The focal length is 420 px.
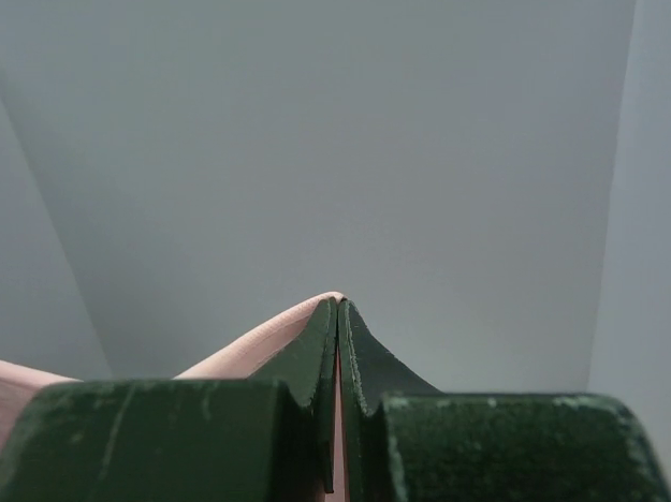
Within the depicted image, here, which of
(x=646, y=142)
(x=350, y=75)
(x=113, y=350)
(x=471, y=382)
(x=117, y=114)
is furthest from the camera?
(x=113, y=350)

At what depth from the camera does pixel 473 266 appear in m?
0.823

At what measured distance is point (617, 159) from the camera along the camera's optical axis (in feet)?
2.275

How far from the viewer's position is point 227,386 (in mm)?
35

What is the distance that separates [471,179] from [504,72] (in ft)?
0.598

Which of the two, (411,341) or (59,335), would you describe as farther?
(59,335)

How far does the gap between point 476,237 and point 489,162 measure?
0.143 m

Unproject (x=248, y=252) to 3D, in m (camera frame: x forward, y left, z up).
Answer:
(0.921, 0.189, -0.004)

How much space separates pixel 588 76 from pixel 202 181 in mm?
725

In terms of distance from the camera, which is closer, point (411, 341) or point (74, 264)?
point (411, 341)

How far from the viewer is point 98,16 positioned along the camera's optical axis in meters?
0.795

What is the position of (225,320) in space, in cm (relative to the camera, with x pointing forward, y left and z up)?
(100.6, 26.0, -16.5)

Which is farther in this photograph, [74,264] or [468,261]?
[74,264]

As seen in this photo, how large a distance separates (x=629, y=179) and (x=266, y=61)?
0.645 m

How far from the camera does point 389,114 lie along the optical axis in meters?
0.749

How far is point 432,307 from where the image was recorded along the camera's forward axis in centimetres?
87.6

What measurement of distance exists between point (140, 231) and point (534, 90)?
847 millimetres

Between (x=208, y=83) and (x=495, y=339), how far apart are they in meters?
0.765

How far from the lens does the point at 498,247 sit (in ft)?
2.620

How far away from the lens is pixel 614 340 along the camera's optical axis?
0.730 metres

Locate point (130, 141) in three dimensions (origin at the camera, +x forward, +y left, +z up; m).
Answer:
(0.880, 0.426, 0.228)

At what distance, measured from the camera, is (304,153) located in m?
0.811

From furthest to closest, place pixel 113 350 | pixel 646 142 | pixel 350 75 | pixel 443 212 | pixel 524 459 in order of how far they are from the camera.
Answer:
pixel 113 350, pixel 443 212, pixel 350 75, pixel 646 142, pixel 524 459
